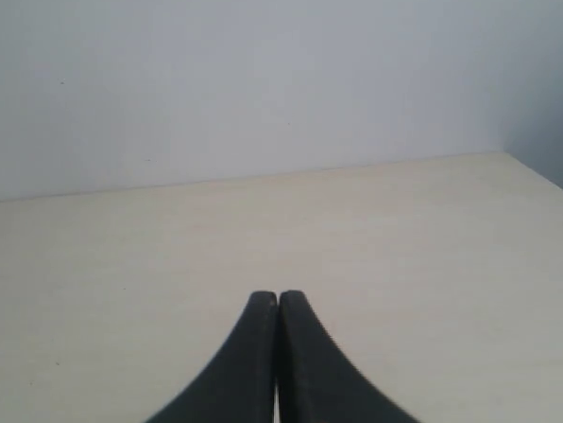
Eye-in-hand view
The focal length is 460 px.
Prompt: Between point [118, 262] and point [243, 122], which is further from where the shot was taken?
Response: Probably point [243, 122].

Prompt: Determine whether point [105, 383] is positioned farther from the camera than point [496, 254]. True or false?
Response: False

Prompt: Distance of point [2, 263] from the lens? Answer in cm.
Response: Depth: 53.0 centimeters.

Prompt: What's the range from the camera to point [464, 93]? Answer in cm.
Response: Somewhere near 67.2 centimeters.

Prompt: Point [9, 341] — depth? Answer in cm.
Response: 42.0 centimeters from the camera.

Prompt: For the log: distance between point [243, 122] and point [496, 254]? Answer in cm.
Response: My estimate is 36.5 centimeters.

